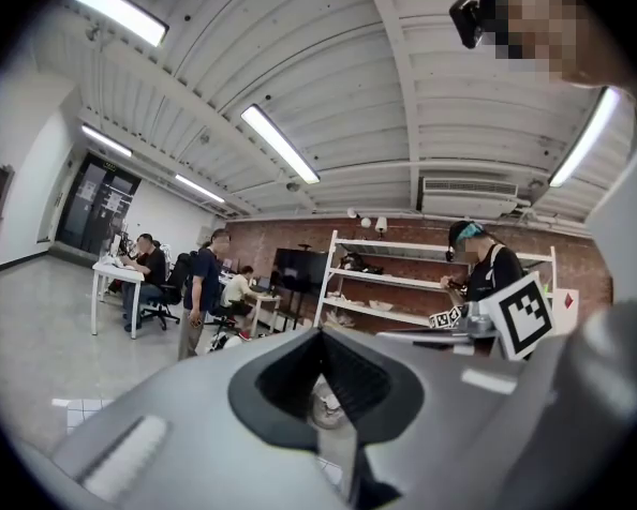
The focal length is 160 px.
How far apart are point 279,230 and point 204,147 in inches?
92.68

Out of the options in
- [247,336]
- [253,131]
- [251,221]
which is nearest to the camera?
[253,131]

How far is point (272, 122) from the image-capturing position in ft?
4.024

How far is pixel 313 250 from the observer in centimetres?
320.3

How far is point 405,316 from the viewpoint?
63.93 inches

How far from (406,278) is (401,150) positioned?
176.8 cm

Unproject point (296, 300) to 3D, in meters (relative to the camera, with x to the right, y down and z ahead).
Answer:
(-0.405, 0.848, 2.926)

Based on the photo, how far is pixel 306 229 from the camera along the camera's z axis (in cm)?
343.4

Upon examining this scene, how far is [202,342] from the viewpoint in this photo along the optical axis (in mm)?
1809

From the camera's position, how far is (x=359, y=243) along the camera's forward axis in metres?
2.115

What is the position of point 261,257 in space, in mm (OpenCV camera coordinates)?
(-1422, 70, 3880)

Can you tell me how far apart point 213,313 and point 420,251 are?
3065 mm

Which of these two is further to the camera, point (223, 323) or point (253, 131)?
point (223, 323)

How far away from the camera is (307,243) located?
331.9 cm

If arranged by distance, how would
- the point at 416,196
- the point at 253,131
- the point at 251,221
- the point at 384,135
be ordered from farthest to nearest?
the point at 251,221 → the point at 416,196 → the point at 253,131 → the point at 384,135

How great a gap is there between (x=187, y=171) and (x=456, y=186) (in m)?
4.785

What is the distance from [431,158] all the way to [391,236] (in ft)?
4.376

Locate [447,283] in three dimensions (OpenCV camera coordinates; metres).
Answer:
(0.801, 0.180, 0.848)

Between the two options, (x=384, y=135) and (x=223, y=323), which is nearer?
(x=384, y=135)

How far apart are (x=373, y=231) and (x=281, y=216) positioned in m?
2.212

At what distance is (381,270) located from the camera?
1980 millimetres

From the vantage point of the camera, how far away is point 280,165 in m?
2.391

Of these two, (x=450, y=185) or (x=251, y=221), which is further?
(x=251, y=221)
